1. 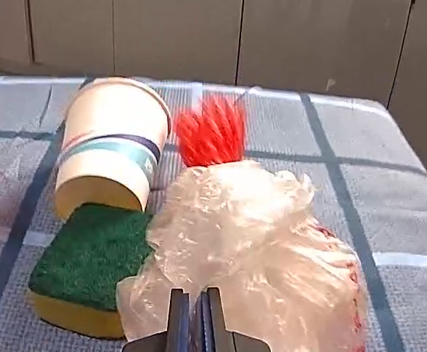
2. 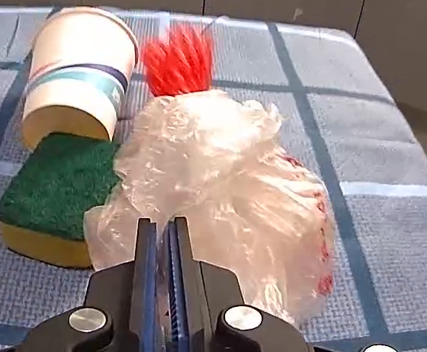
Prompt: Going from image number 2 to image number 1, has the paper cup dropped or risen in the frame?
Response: dropped

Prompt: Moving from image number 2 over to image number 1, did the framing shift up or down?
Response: up

